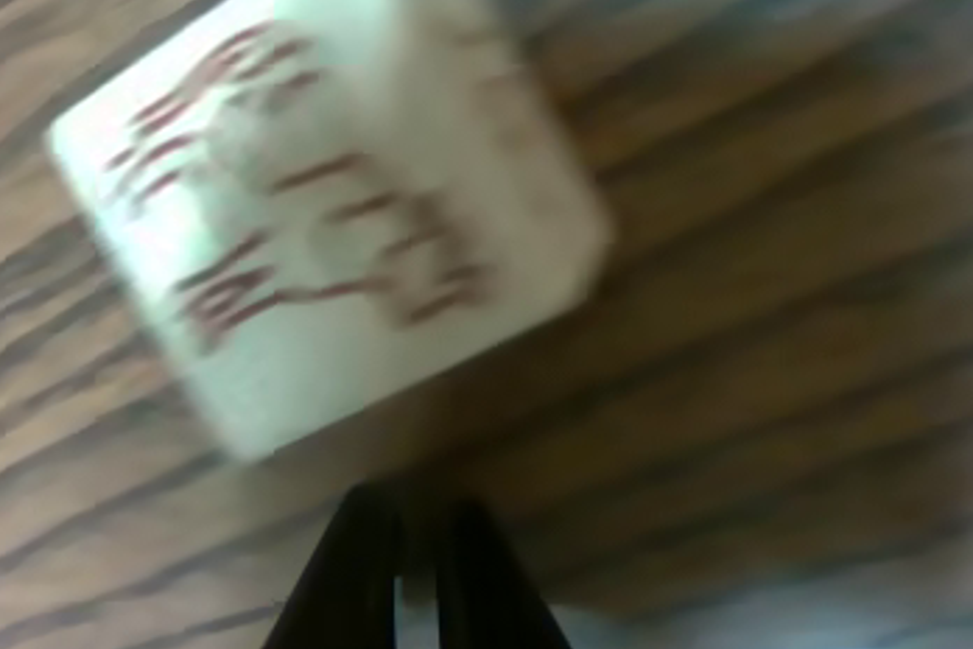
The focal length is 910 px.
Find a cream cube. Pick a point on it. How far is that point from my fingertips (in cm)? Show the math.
Where the fingertips would meet: at (442, 539), depth ≈ 9.5 cm
Cream cube: at (336, 216), depth ≈ 6.4 cm
Ahead = object depth - fingertip depth = 6.4 - 9.5 = -3.1 cm
Right of the fingertips ≈ -0.7 cm
Down from the fingertips ≈ -3.4 cm
Total distance = sqrt(ahead^2 + right^2 + down^2) = sqrt((-3.1)^2 + (-0.7)^2 + (-3.4)^2) = 4.7 cm
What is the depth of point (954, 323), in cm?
8.2
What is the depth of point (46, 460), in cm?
11.0
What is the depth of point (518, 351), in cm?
9.3
